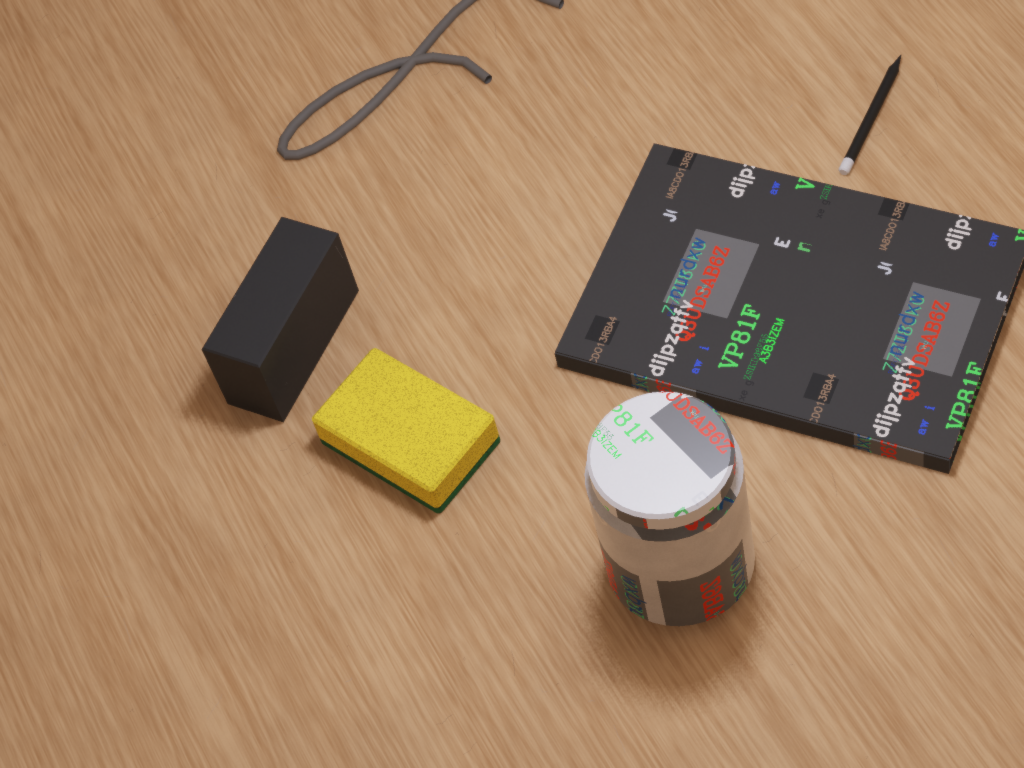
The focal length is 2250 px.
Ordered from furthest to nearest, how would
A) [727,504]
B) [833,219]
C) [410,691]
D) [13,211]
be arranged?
[13,211] → [833,219] → [410,691] → [727,504]

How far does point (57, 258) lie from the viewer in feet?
4.880

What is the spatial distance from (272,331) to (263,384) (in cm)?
3.3

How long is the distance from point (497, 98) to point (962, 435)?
15.76 inches

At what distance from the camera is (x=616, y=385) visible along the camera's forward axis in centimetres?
136.7

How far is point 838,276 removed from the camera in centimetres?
136.6

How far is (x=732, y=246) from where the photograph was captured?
1.390 metres

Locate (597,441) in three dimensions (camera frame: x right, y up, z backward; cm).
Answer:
(4.6, -3.1, -120.0)

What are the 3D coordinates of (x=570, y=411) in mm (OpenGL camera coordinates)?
(35, -17, -1362)

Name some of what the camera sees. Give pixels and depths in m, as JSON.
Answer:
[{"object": "pen", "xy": [869, 118], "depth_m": 1.439}, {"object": "sponge", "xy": [406, 430], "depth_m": 1.338}]

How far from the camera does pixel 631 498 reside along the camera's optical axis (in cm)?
117.8

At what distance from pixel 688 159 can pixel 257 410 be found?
316mm

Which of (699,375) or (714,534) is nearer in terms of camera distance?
(714,534)

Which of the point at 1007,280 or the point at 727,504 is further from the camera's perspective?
the point at 1007,280

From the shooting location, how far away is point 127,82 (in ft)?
5.130

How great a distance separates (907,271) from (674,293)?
0.141 metres

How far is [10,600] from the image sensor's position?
135.0 cm

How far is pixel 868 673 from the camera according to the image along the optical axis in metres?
1.240
